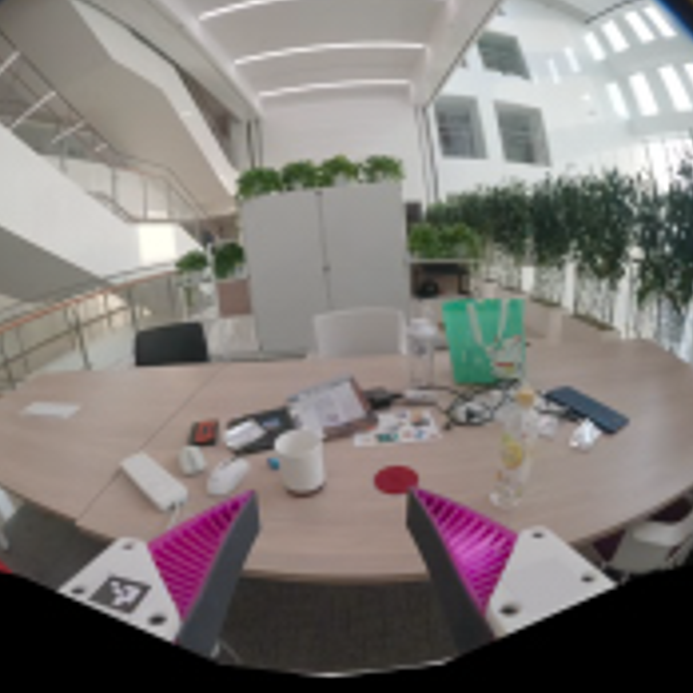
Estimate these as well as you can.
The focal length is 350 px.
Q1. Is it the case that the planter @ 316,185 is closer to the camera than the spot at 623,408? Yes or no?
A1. No

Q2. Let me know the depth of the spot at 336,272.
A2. Somewhere near 10.9 feet.

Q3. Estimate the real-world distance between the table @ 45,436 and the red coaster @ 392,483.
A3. Around 3.9 feet, point to point.

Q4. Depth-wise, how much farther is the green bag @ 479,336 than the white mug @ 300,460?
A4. Around 1.3 feet deeper.

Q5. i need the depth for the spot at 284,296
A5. I'd say 11.1 feet.

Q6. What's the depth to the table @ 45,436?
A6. Depth: 2.8 feet.

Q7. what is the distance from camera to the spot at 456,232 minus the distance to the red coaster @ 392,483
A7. 8.6 feet farther.

